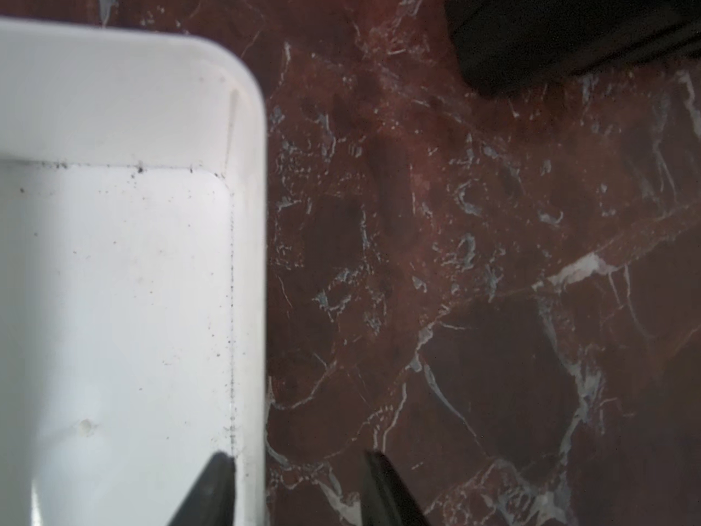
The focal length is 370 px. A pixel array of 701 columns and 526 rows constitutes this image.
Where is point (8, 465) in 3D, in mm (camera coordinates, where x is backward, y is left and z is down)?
(-128, 136, 75)

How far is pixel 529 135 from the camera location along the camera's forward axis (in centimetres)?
20.9

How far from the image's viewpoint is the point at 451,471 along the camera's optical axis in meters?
0.20

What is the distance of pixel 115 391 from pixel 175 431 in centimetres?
3.0

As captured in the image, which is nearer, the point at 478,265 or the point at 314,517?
the point at 314,517

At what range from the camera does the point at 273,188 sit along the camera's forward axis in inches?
6.46

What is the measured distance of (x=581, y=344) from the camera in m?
0.22

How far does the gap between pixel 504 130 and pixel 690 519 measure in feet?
0.80

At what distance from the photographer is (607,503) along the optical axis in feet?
0.76

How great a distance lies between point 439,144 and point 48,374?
19.9cm

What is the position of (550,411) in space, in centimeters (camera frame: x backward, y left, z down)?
(-21.8, -10.5, 7.4)

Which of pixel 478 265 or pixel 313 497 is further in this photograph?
pixel 478 265

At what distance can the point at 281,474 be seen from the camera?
0.17 m

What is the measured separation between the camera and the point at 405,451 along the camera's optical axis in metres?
0.19

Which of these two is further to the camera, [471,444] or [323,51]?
[471,444]

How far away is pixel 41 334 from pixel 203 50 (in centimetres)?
13.2

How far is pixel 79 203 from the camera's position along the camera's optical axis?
0.444 ft
